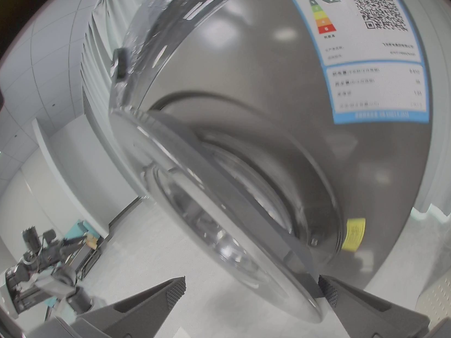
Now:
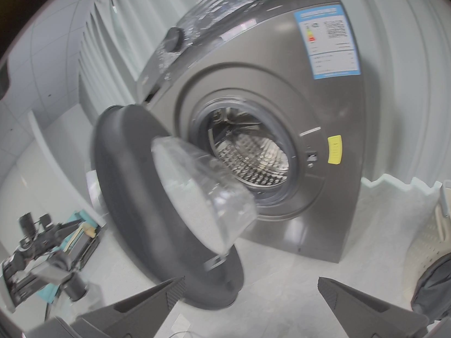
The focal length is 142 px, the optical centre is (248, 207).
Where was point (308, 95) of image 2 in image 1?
[321, 152]
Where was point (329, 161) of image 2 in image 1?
[344, 246]
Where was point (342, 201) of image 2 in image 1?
[351, 278]
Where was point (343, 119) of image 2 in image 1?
[376, 198]
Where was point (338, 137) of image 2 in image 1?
[362, 221]
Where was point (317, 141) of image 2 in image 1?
[327, 219]
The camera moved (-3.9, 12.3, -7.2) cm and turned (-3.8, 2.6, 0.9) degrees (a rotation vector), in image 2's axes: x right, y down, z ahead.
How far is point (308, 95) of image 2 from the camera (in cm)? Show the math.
In image 1: (321, 152)
Lens distortion: too large to triangulate
Estimated depth ≈ 17.7 cm
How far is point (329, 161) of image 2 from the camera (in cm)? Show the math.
In image 1: (344, 246)
Lens distortion: too large to triangulate
Estimated depth ≈ 24.1 cm
